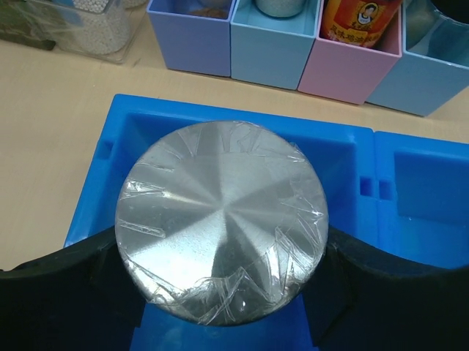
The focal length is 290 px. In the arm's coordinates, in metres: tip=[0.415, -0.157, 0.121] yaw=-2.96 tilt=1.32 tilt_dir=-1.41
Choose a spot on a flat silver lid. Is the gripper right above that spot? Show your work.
Flat silver lid: at (223, 227)
Spot straight below the gripper: (225, 210)
Gap right in the image ~ -0.002 m
Gap up in the image ~ -0.025 m
Image right, in the arm's axes = (cos(yaw), sin(yaw)) = (cos(-2.96), sin(-2.96)) = (-0.984, -0.181)
Image up, in the arm's axes = (-sin(yaw), cos(yaw)) = (0.181, -0.984)
Move = gap right * image right + gap up * image up = -0.002 * (-0.984, -0.181) + (-0.025) * (0.181, -0.984) = (-0.003, 0.025) m
Target = tip + move = (0.415, -0.157) + (-0.003, 0.025) = (0.412, -0.132) m
Length of the move = sqrt((-0.003)**2 + 0.025**2) = 0.025 m
Lined up (within 0.02 m)? 0.025 >= 0.02, so no
